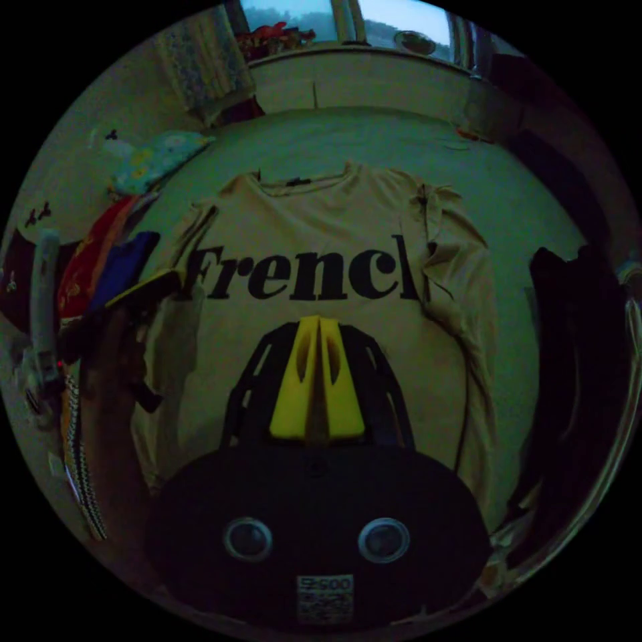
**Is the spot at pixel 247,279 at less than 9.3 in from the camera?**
No

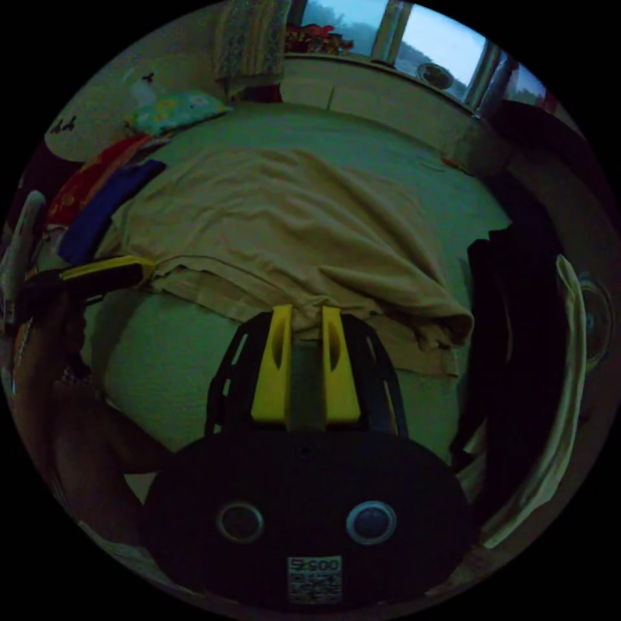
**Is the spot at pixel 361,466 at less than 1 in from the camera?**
No

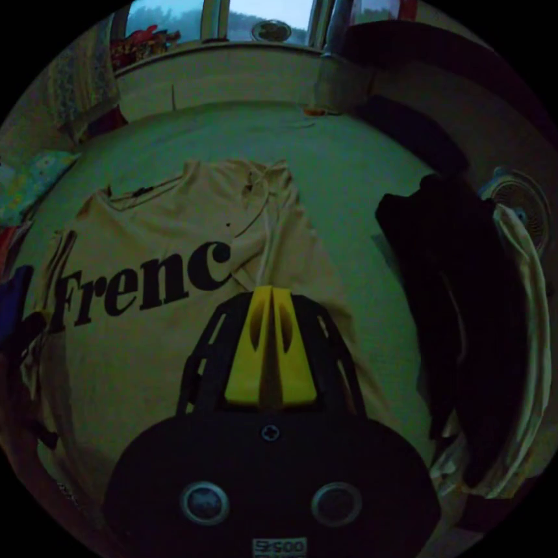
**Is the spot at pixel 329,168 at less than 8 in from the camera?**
No

